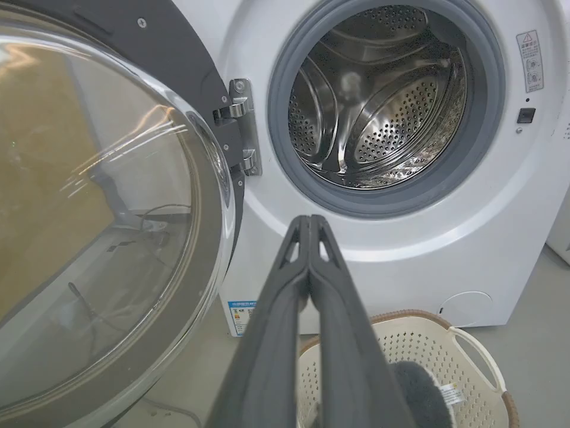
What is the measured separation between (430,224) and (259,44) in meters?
0.387

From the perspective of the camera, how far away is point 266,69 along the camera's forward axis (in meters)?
0.381

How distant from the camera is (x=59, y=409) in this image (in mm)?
260

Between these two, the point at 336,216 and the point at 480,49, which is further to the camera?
the point at 336,216

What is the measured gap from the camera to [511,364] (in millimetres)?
538

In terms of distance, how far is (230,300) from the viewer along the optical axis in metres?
0.588

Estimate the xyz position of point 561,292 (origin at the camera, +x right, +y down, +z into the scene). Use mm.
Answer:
(712, 205, 660)

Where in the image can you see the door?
(75,196)

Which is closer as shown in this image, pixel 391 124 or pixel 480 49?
pixel 480 49

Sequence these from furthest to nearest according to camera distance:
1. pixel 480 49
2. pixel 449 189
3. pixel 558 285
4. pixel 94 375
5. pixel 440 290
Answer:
1. pixel 558 285
2. pixel 440 290
3. pixel 449 189
4. pixel 480 49
5. pixel 94 375

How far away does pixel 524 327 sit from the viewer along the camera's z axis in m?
0.600

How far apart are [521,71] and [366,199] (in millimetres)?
283

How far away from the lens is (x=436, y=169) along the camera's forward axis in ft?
1.518

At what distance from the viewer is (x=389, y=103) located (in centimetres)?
69.1

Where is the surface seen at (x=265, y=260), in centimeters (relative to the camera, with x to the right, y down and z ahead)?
(-3.6, 8.4, 52.5)

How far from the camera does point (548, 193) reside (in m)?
0.411

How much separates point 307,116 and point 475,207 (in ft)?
1.536

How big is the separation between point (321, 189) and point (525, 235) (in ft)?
1.201
